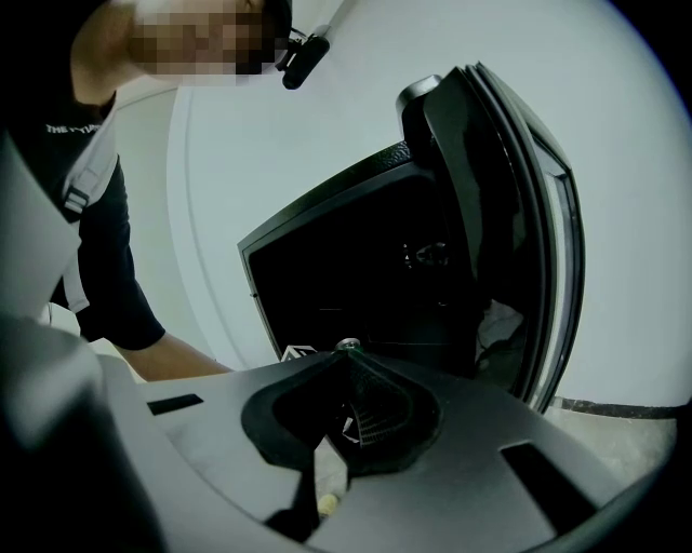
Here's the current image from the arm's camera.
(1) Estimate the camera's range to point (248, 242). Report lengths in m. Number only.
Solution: 0.247
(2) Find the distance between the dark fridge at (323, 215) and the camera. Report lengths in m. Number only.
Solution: 0.156
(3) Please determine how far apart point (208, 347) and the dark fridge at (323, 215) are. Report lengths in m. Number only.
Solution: 0.744
